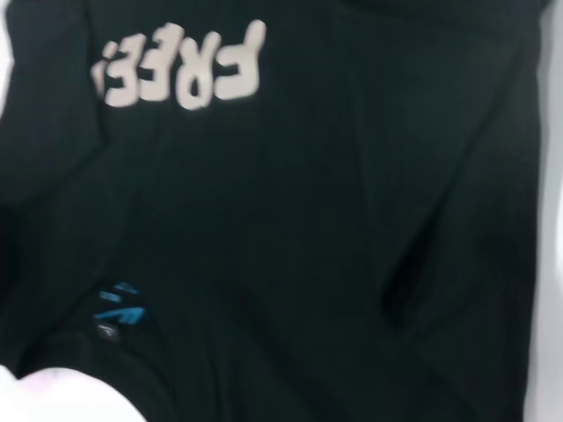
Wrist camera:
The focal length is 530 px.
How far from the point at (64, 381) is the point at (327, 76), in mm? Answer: Approximately 267 mm
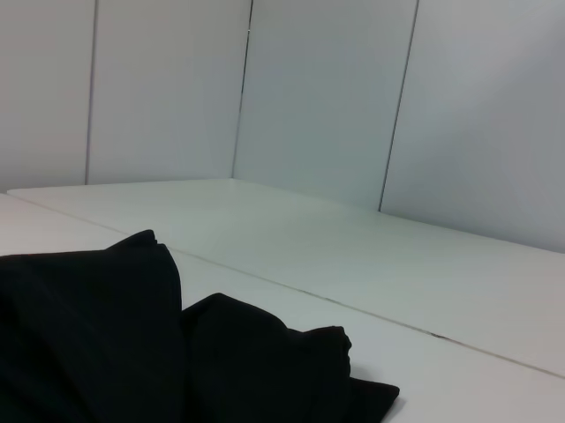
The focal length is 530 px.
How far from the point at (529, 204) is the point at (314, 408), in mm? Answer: Approximately 766 mm
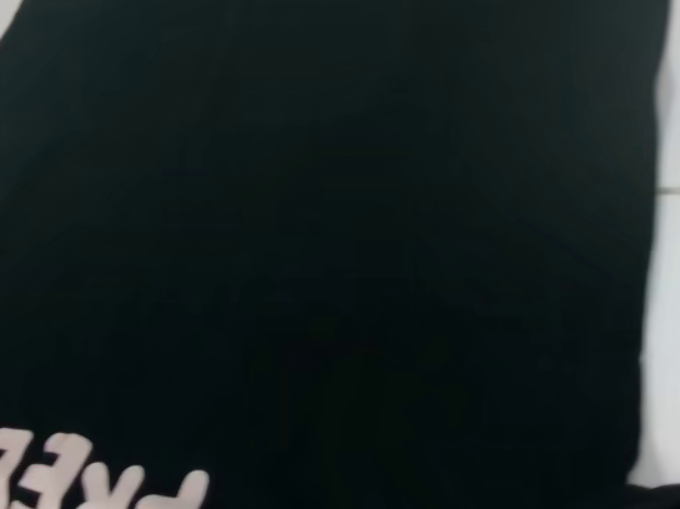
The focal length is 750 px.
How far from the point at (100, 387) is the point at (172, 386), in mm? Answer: Approximately 45 mm
